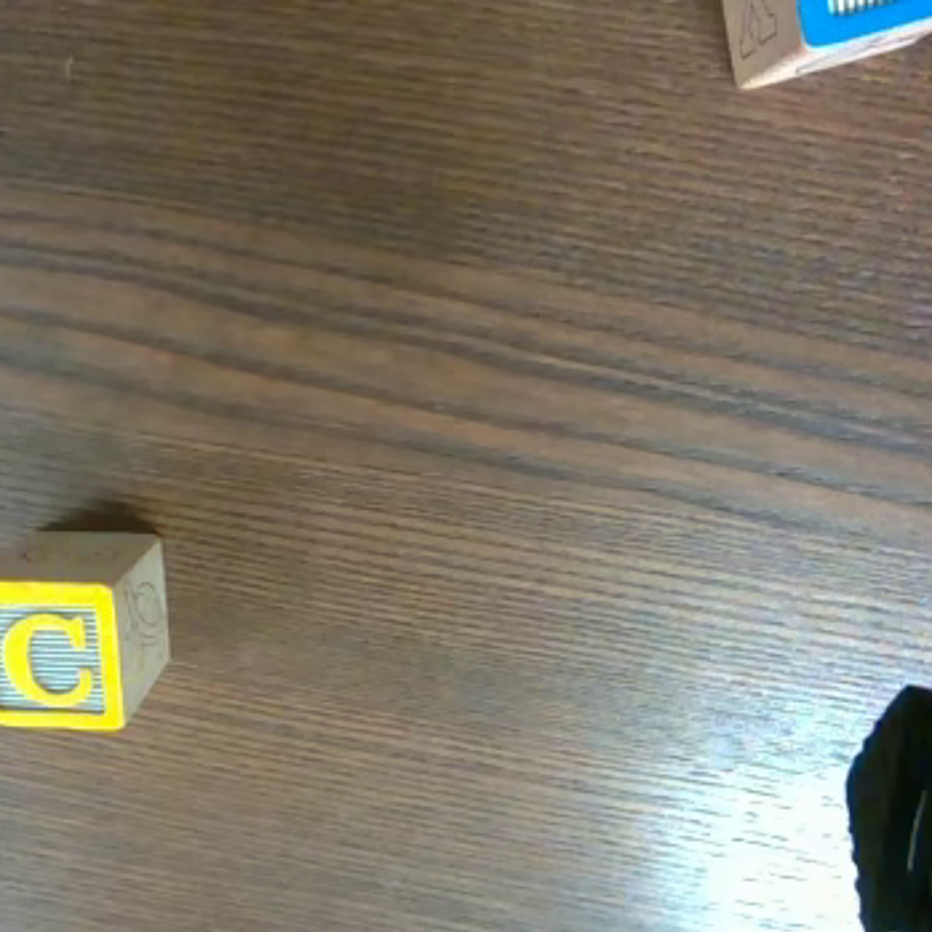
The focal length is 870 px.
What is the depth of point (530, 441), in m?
0.173
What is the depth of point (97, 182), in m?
0.167
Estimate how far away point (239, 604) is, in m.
0.187
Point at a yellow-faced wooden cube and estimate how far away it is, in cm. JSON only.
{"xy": [62, 610], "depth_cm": 15.8}
